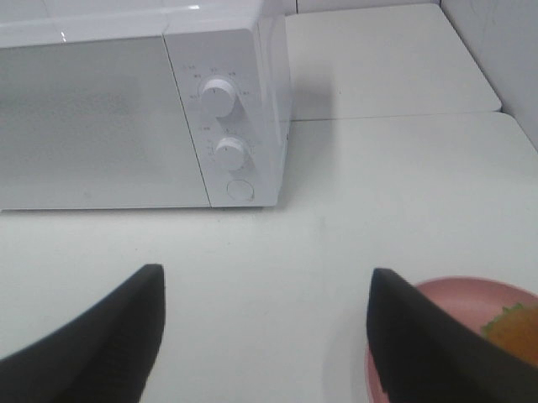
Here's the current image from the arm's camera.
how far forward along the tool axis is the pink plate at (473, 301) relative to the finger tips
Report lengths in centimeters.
About 25.0 cm
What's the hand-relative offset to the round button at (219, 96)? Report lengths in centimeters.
4.4 cm left / 0.5 cm up / 34.0 cm forward
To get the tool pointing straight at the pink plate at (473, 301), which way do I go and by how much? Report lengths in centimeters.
20.9 cm right / 18.7 cm down
